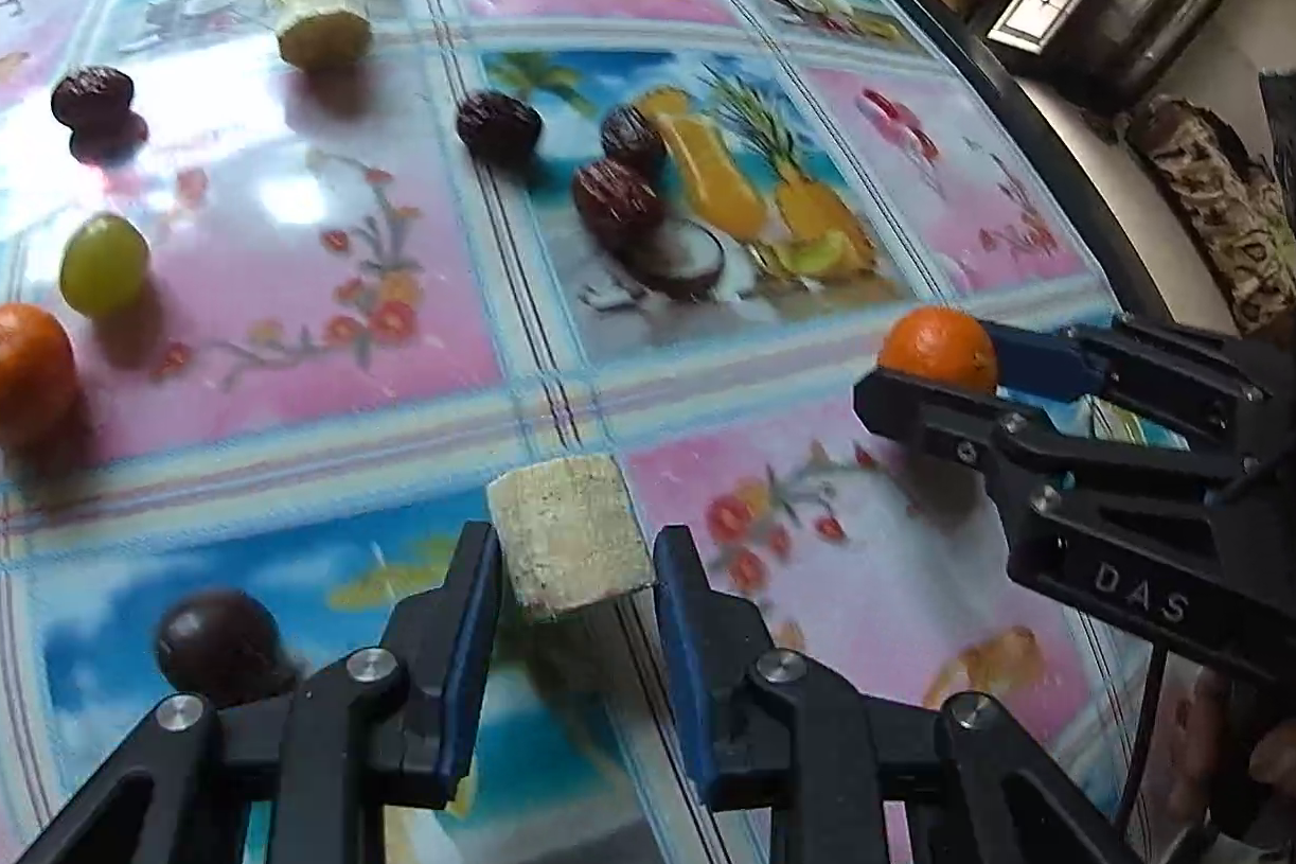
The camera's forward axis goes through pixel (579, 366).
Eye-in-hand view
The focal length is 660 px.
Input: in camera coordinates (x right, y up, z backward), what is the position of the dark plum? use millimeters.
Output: -63, -47, -94
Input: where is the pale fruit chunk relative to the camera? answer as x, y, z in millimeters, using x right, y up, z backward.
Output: -1, -27, -106
